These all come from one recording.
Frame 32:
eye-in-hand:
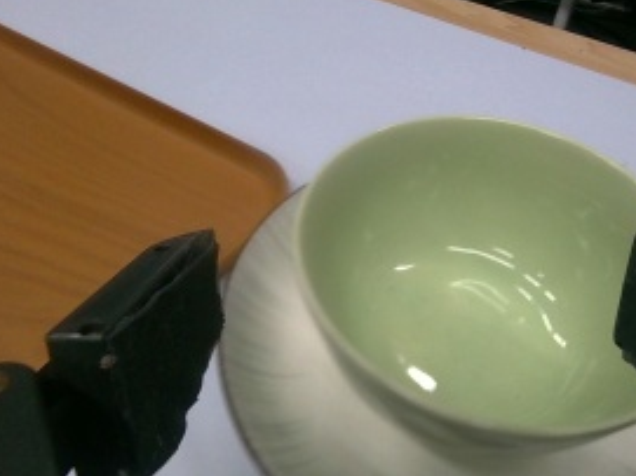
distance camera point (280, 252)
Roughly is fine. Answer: 8 in
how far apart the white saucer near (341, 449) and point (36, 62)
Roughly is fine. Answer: 13 in
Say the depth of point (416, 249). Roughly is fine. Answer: 8 in
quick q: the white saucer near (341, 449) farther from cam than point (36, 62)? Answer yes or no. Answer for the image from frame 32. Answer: no
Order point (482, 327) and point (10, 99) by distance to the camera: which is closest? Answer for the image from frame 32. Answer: point (482, 327)
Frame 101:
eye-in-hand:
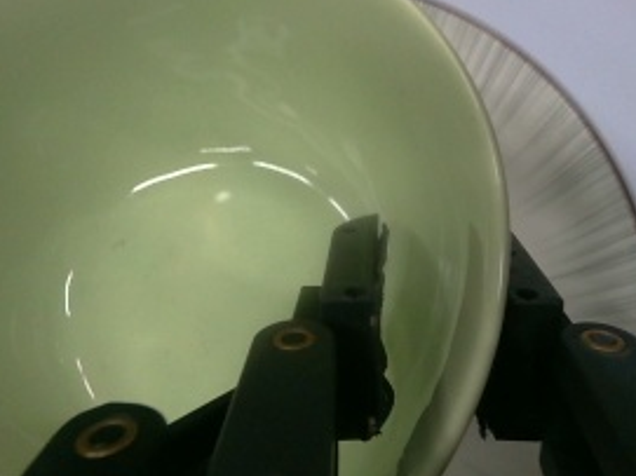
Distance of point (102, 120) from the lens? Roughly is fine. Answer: 5 in
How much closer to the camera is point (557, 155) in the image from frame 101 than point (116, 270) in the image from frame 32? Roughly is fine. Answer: 4 in
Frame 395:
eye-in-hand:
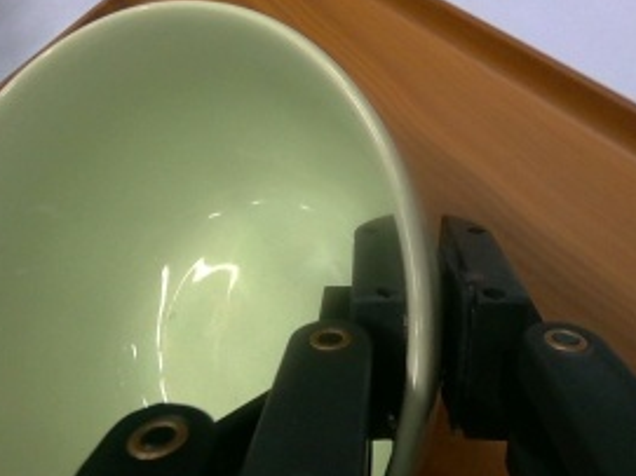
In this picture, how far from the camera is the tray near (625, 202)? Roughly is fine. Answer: 6 in
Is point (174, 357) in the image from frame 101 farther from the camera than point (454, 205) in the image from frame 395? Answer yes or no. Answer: no
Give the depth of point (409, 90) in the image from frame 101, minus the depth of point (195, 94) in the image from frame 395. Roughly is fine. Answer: -2 in
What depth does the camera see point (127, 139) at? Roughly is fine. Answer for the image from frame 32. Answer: 12 in
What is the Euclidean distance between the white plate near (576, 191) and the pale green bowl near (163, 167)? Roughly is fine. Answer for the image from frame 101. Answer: 4 in
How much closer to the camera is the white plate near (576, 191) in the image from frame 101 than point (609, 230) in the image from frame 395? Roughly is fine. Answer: 1 in
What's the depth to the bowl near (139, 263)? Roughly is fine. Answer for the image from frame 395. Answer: 7 in
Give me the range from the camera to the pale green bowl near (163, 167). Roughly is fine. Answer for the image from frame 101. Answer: 5 in
